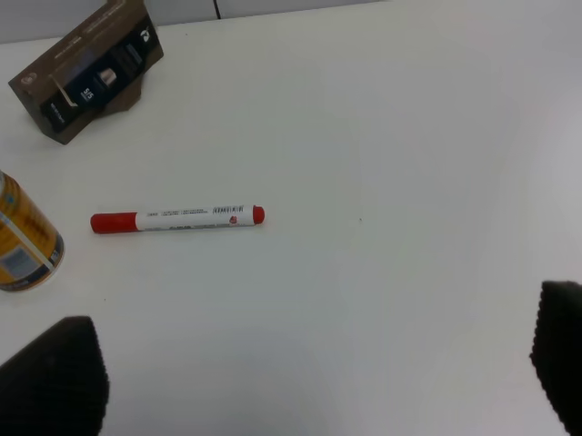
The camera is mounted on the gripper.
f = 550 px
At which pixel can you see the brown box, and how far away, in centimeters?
x=92, y=68, 52.4 cm
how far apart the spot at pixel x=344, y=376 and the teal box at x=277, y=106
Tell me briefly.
I don't see a teal box.
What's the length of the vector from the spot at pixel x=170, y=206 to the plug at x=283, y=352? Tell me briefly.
I don't see a plug.
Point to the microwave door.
I don't see any microwave door in this image.
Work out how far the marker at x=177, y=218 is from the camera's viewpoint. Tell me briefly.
The distance from the camera to the marker at x=177, y=218 is 45.5 cm.
